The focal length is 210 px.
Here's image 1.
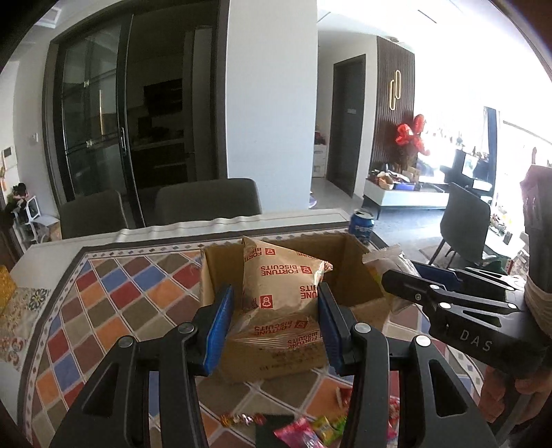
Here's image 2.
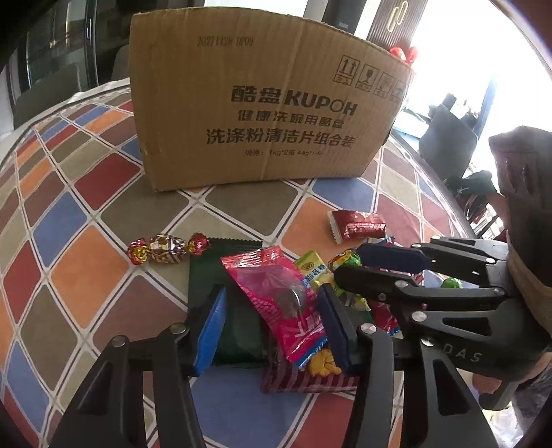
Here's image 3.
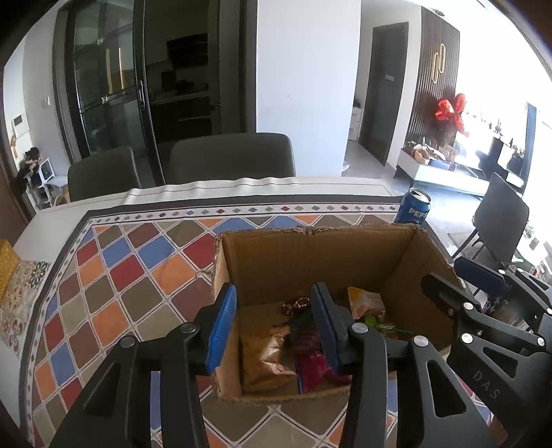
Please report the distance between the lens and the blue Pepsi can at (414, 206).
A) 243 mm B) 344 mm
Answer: B)
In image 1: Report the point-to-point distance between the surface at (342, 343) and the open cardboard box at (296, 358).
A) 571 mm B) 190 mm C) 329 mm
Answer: B)
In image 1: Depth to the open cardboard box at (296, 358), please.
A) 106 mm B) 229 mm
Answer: B)
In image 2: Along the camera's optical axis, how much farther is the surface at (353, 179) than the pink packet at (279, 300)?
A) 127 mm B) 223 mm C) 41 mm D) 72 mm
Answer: A)
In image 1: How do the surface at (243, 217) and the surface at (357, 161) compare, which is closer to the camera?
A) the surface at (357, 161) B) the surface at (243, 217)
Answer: B)
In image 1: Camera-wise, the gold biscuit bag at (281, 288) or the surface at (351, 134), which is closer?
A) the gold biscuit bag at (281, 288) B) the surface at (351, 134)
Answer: A)
